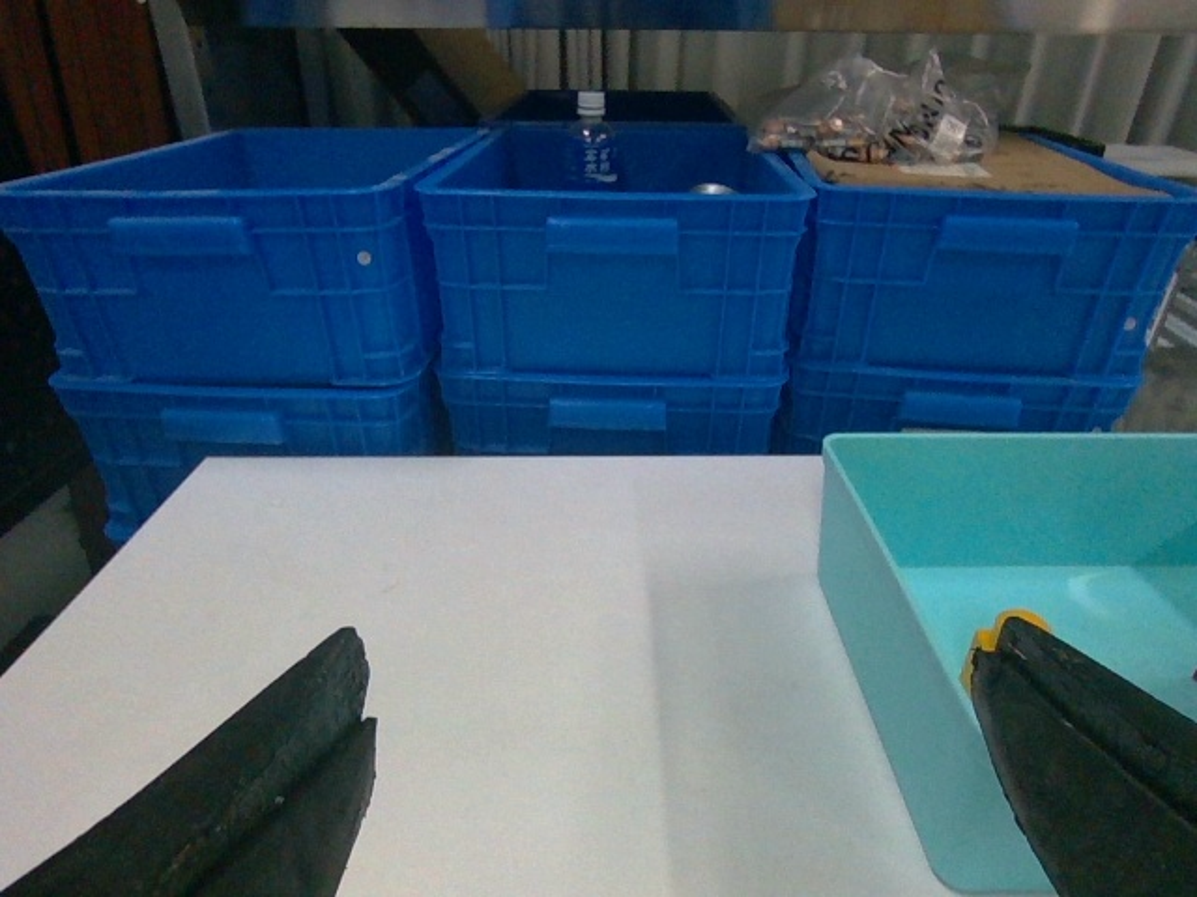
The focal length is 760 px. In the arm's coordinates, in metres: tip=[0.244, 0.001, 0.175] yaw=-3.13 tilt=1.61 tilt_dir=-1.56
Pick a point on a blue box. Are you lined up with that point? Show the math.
Blue box: at (898, 617)
Where the gripper would land if lowered straight down: below the image
Offset right in the image ≈ 0.118 m
Offset up in the image ≈ 0.191 m
Image right, in the arm's axes = (cos(yaw), sin(yaw)) = (cos(-3.13), sin(-3.13)) = (-1.000, -0.012)
Image up, in the arm's axes = (-sin(yaw), cos(yaw)) = (0.012, -1.000)
Move = offset right × image right + offset up × image up = 0.118 × (-1.000, -0.012) + 0.191 × (0.012, -1.000) = (-0.116, -0.192) m
Target = tip + move = (0.244, 0.001) + (-0.116, -0.192) = (0.128, -0.191) m
Distance to move = √((-0.116)² + (-0.192)²) = 0.224 m
Lined up (within 0.02 m)? 0.224 ≥ 0.02, so no
